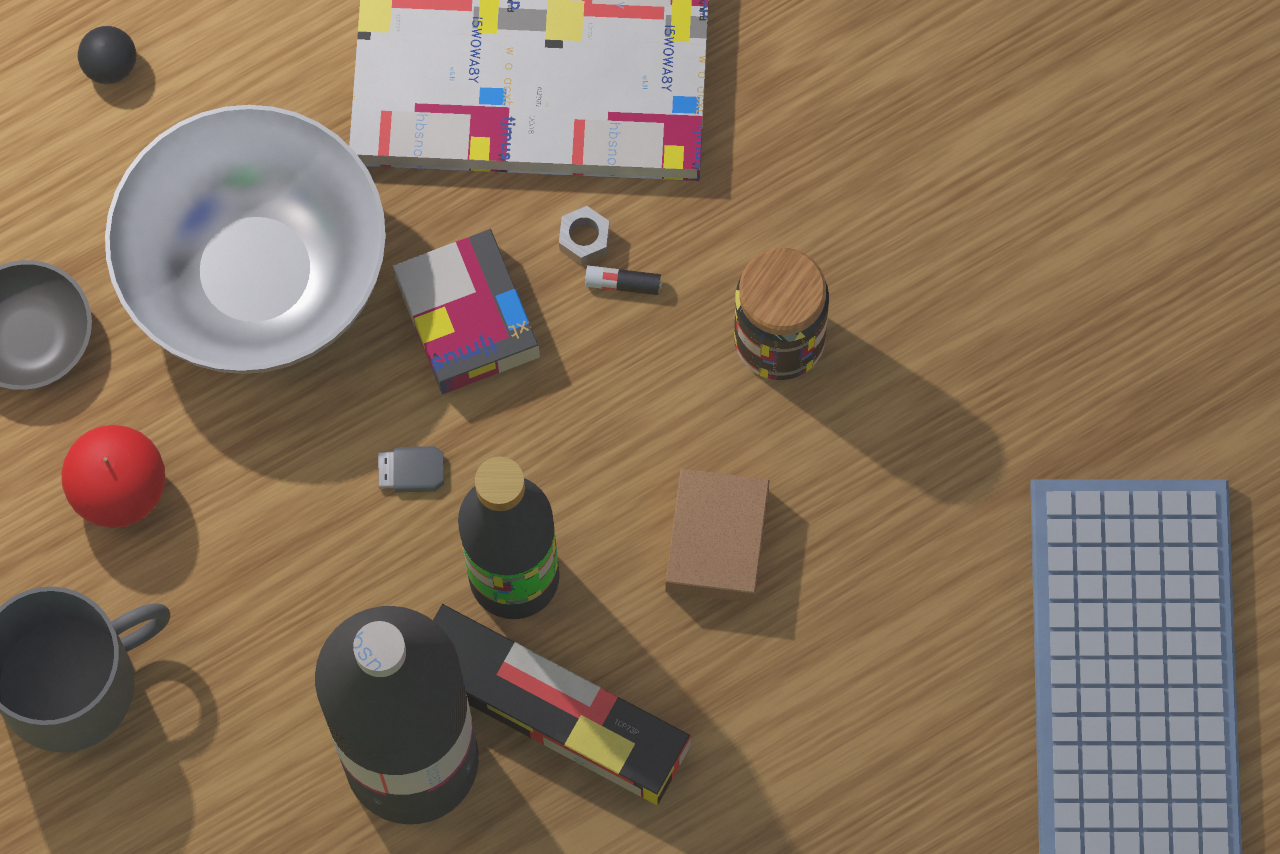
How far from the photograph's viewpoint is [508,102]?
298.3cm

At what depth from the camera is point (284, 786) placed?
2.876 m

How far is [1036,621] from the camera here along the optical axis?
2887 millimetres

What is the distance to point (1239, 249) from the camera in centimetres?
297.2

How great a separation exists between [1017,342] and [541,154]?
34.4cm

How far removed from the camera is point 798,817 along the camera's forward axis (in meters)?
2.866

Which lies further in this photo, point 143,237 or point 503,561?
point 143,237

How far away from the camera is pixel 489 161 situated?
2.978 metres

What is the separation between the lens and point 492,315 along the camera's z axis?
293.5 centimetres

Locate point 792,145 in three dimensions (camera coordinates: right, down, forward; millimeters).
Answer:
(104, -191, 2997)

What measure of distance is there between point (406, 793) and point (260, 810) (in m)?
0.142

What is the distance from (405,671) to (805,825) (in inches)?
14.77

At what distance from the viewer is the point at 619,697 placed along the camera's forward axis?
2.853 metres

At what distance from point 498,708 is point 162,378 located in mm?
330

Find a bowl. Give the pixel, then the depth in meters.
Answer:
[40, 324], 2.963 meters

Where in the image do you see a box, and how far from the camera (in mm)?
[564,709], 2851 mm

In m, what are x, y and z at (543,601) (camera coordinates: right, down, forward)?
(-0.063, 0.114, 2.891)
